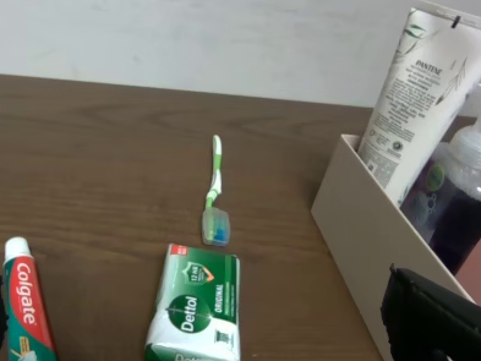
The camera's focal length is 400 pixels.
Please indicate whether the spray bottle located at (459, 196) is to the right or left of the gripper jaws in the image.
=> right
left or right: which way does the spray bottle located at (459, 196) go to reach the toothpaste tube located at (29, 337)?
=> left
If the gripper has to get away from the toothpaste tube located at (29, 337), which way should it move vertically in the image, down or up?
=> up
